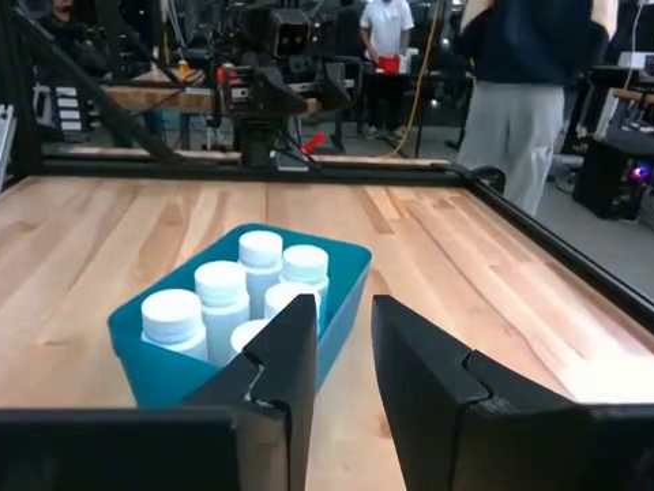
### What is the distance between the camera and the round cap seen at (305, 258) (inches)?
11.5 inches from the camera.

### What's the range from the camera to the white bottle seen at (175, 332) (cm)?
About 26.2 centimeters from the camera.

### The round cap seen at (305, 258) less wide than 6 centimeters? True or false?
true

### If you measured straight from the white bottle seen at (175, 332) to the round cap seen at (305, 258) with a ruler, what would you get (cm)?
9.3 centimeters or so.

